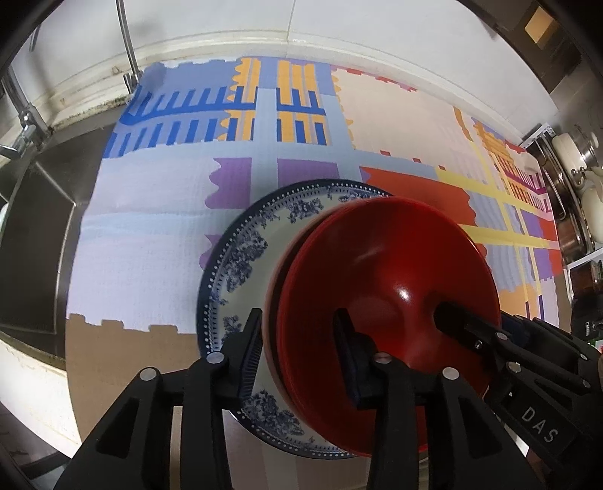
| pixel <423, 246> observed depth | 12.0 cm |
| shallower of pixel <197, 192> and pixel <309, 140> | pixel <197, 192> |
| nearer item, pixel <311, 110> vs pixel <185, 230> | pixel <185, 230> |
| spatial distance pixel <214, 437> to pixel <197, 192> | 18.6 cm |
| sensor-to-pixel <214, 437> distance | 4.4 cm |
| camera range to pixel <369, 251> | 12.6 cm |
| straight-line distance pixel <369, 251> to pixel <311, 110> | 21.1 cm |
